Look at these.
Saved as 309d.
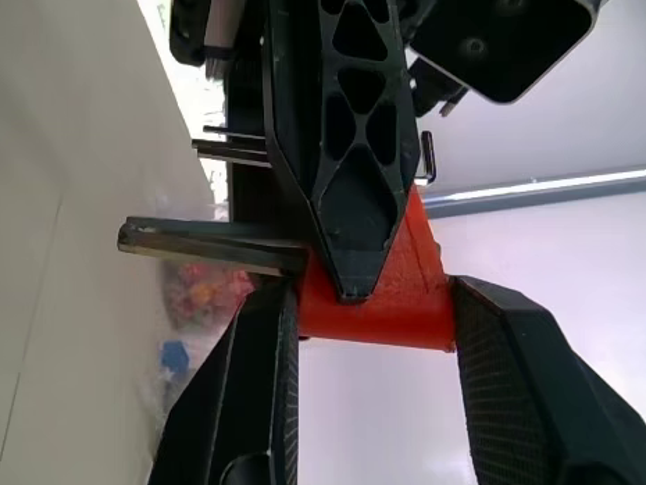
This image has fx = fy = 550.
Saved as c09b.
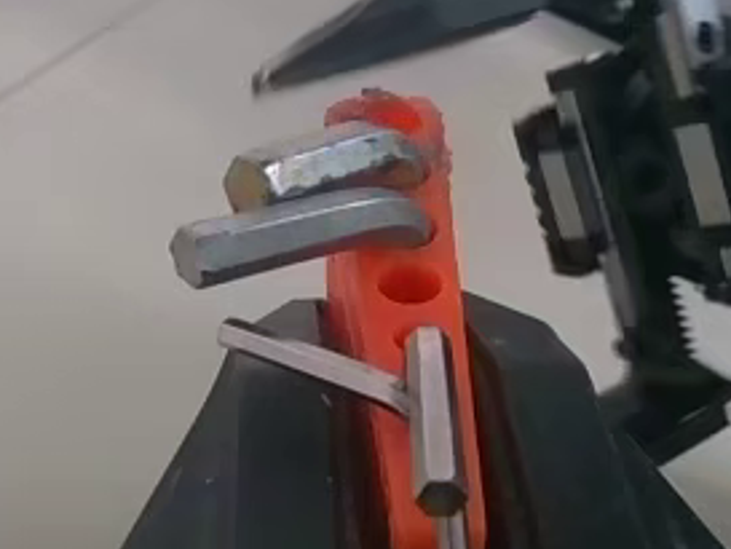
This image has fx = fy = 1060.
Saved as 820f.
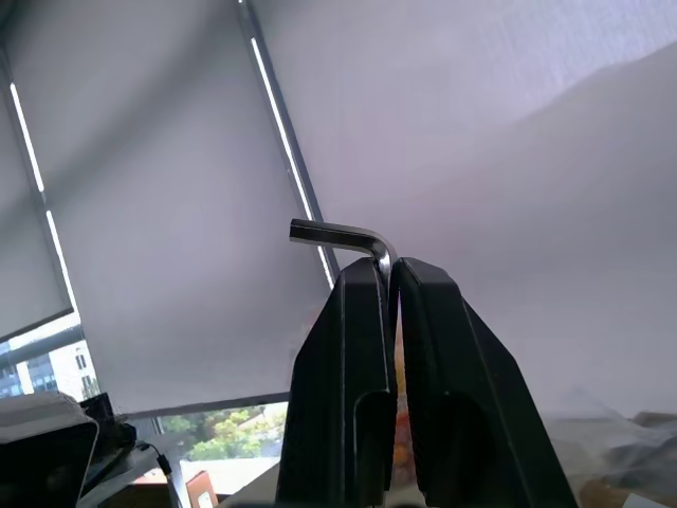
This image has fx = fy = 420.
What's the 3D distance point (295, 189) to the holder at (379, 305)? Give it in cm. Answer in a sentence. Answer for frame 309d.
The distance from point (295, 189) to the holder at (379, 305) is 2.5 centimeters.
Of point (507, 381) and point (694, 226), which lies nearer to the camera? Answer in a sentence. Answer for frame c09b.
From the camera's viewpoint, the closer of point (507, 381) and point (694, 226) is point (507, 381).
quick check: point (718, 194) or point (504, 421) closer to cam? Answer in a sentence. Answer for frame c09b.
Of point (718, 194) and point (504, 421), the shallower in depth is point (504, 421).
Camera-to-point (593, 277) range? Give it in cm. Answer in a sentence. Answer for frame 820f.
Point (593, 277) is at a depth of 54.2 centimeters.
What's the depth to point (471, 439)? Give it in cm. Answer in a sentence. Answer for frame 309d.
Point (471, 439) sits 8.8 centimeters from the camera.
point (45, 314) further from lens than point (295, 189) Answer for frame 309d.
Yep
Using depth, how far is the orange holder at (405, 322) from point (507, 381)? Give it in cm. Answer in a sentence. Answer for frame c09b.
Measured point to point, the orange holder at (405, 322) and point (507, 381) are 0.8 centimeters apart.
